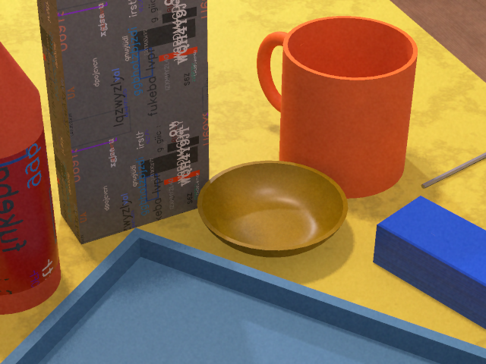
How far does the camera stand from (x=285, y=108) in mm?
715

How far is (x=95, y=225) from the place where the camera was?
67.4 cm

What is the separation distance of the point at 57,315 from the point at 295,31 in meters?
0.256

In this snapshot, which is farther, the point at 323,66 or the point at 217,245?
the point at 323,66

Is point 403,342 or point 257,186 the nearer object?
point 403,342

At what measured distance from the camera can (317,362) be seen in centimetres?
59.1

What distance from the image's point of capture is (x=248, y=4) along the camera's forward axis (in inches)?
37.74

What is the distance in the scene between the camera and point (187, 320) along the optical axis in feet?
2.024

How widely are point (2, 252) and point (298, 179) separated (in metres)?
0.210

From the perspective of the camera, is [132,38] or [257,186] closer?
[132,38]

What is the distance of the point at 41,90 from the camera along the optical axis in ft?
2.731

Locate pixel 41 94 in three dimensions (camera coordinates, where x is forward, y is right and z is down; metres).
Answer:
(0.828, -0.156, -0.068)

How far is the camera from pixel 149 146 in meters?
0.662

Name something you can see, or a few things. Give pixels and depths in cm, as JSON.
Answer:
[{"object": "bowl", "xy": [272, 208], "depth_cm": 70.4}]

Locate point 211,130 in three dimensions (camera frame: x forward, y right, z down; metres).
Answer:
(0.787, -0.023, -0.038)

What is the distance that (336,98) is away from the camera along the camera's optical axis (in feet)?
2.219

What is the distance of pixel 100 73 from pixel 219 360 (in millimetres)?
177

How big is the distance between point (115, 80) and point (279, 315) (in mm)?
167
